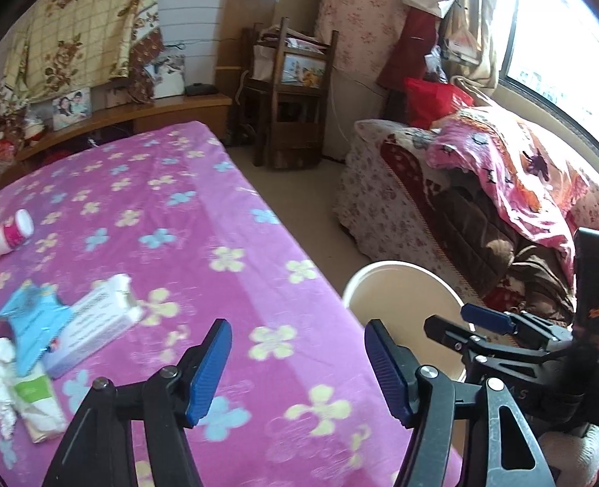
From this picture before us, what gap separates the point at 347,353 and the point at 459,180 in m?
0.53

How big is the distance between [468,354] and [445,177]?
58.1 cm

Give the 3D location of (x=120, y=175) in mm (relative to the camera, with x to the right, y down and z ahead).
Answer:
(-332, -134, 361)

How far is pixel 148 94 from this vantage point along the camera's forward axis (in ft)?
3.34

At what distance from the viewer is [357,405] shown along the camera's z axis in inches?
6.50

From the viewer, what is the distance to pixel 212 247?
0.27 metres

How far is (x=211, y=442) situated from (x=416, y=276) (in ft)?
1.41

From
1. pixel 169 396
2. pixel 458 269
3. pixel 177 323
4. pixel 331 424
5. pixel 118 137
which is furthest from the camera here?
pixel 118 137

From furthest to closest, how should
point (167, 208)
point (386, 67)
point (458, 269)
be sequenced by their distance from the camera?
1. point (386, 67)
2. point (458, 269)
3. point (167, 208)

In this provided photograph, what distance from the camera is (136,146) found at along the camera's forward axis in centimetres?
46.3

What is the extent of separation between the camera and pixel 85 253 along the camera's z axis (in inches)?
8.69

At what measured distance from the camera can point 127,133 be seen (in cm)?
102.4

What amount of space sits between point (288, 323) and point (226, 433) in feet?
0.37

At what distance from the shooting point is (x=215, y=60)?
119.4cm

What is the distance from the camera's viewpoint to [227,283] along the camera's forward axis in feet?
0.78

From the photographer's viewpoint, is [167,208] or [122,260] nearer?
[122,260]

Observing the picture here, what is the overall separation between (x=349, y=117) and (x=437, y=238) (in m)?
1.15

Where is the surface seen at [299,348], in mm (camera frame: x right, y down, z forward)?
(0, 90, 199)

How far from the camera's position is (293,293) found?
0.24 metres

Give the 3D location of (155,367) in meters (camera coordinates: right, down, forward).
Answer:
(-0.117, 0.099, 0.157)

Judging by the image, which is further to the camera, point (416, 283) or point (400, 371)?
point (416, 283)

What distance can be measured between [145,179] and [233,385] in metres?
0.36

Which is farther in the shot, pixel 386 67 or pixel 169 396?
pixel 386 67
